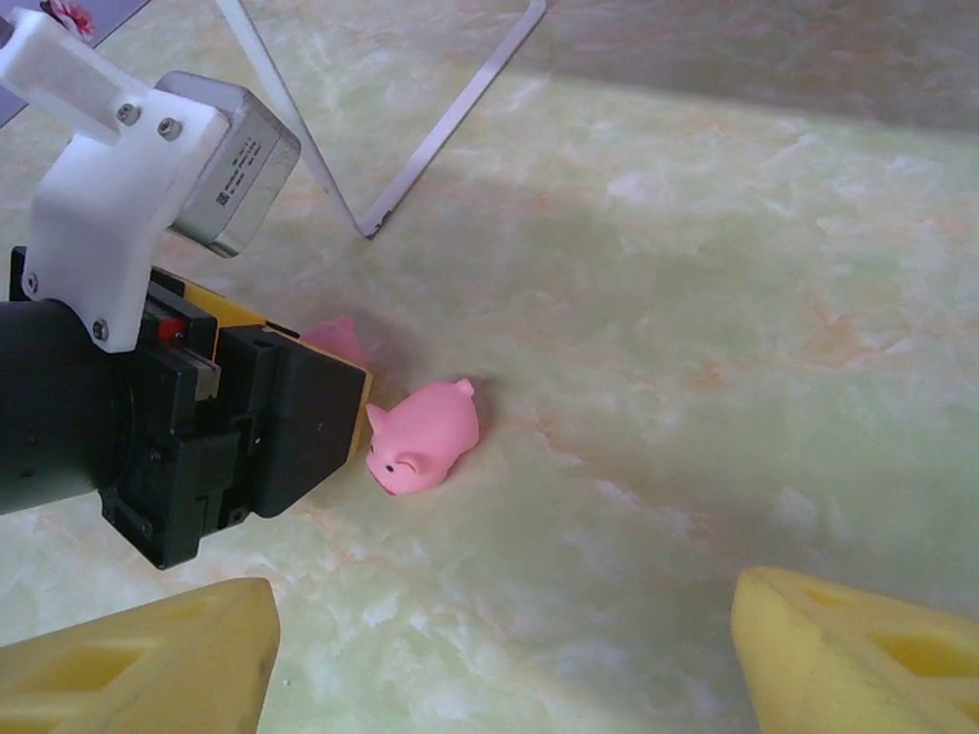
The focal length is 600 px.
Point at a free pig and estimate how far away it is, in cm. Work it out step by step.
Pixel: (421, 436)
Opposite edges: (371, 447), (479, 426)
Size in pixels = sqrt((479 - 371)^2 + (447 - 426)^2) = 110 px
Real size ≈ 4.0 cm
Distance from the camera = focal length * real size / size in pixels = 600 * 4.0 / 110 = 21.8 cm
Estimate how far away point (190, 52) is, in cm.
44.7
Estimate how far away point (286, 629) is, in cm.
21.3
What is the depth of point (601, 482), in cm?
21.5
